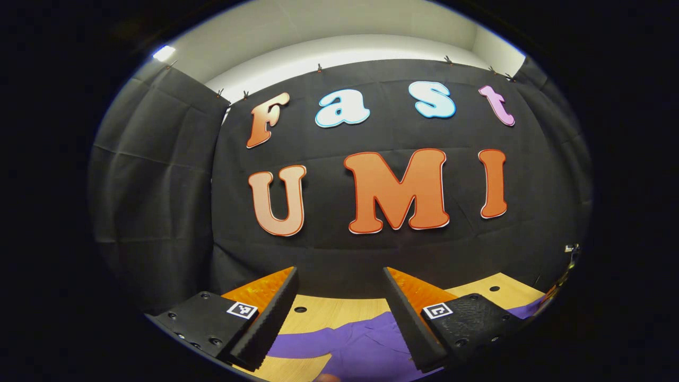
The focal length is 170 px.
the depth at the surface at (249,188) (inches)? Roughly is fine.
33 in.
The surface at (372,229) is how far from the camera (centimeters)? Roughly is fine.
63 cm.
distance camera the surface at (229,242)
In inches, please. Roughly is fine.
33 in.
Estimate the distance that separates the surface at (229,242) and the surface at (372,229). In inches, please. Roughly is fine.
33 in.
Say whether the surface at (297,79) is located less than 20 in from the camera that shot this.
No.
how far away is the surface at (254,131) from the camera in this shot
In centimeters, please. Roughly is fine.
91 cm.
